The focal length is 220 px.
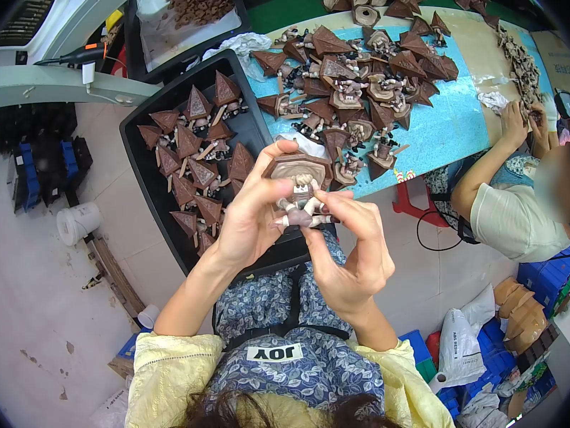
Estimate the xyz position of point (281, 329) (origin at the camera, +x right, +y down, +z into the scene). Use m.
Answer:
(-0.006, 0.212, 0.365)

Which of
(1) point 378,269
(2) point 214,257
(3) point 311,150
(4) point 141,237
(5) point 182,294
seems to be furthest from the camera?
(4) point 141,237

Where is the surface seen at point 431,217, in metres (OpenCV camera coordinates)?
(0.615, 0.009, 0.775)

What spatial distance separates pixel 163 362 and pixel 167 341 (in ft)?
0.14

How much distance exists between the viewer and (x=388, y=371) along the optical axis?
0.20 metres

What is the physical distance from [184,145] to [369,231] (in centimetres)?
40.4

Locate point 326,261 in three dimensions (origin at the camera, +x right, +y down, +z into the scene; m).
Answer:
(0.037, 0.042, 0.191)

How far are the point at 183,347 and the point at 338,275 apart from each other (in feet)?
0.74

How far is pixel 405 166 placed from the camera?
1.470 feet

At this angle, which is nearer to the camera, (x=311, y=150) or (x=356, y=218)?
(x=356, y=218)

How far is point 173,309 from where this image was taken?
238mm

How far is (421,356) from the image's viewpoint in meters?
1.16

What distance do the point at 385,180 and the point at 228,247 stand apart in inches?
16.09

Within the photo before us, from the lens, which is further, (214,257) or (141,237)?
(141,237)

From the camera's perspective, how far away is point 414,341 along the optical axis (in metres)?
1.33

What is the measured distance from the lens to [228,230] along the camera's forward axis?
0.586 ft

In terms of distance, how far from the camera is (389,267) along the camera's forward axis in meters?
0.17

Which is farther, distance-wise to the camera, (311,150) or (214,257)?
(311,150)

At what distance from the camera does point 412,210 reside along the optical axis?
38.43 inches

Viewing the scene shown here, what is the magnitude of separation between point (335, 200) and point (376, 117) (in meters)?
0.31

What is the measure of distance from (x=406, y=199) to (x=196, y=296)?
1056 millimetres

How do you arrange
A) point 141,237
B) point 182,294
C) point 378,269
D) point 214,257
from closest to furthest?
point 378,269 < point 214,257 < point 182,294 < point 141,237

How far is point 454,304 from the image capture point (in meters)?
1.25
